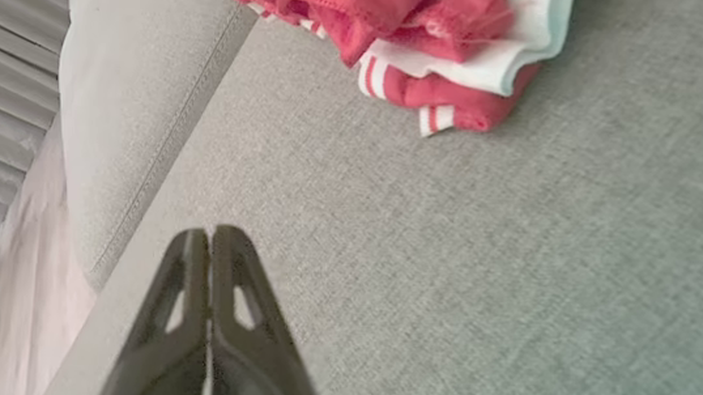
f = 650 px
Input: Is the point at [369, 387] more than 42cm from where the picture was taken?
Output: No.
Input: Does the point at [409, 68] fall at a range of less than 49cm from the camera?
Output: Yes.
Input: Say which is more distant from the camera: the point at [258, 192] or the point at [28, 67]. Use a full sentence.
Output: Of the point at [258, 192] and the point at [28, 67], the camera is farther from the point at [28, 67].
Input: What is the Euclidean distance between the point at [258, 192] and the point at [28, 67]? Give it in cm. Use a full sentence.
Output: The distance separating the point at [258, 192] and the point at [28, 67] is roughly 367.5cm.
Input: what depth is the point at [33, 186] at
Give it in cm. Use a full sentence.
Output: From the lens, the point at [33, 186] is about 325.2cm away.
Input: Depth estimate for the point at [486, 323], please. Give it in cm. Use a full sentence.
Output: The point at [486, 323] appears at a camera distance of 16.6cm.
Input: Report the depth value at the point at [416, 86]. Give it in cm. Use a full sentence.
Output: The camera sees the point at [416, 86] at a depth of 20.0cm.
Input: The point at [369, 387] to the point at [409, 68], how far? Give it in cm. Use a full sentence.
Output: The point at [369, 387] and the point at [409, 68] sit about 9.4cm from each other.
